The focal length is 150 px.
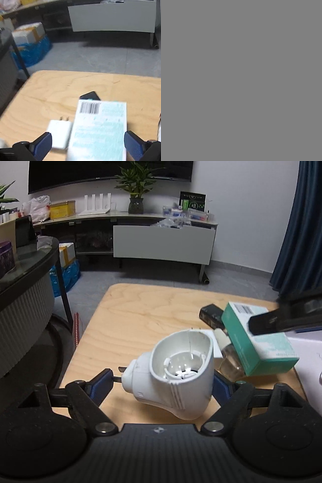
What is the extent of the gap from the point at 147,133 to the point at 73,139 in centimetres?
12.5

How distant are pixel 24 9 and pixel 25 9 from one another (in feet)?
0.034

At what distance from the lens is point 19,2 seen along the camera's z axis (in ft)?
4.305

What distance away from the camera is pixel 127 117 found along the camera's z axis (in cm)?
25.1

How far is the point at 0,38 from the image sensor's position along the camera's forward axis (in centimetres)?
58.8

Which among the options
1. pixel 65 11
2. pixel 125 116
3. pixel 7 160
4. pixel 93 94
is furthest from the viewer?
pixel 65 11

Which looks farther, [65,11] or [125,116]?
[65,11]

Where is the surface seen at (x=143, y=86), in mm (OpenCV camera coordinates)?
(130, 12, 300)

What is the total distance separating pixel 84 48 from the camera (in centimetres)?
126.5

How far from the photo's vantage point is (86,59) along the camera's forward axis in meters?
1.135

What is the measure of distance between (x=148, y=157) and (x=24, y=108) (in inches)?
11.59

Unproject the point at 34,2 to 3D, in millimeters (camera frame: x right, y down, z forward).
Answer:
(-442, -756, 1286)

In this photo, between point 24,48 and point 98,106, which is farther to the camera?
point 24,48

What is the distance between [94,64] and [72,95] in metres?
0.773

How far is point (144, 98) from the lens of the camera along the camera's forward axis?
0.276 metres

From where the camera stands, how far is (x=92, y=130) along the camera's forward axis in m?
0.179

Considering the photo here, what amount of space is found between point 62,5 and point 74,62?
497 mm

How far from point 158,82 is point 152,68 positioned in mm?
713

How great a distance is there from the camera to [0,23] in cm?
125.8

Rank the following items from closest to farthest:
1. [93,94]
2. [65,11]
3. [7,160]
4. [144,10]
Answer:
[7,160] < [93,94] < [144,10] < [65,11]

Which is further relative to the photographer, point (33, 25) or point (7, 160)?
point (33, 25)

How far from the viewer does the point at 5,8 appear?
1.276m

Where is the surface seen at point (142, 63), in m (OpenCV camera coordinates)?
(0.427, -0.128, 0.995)
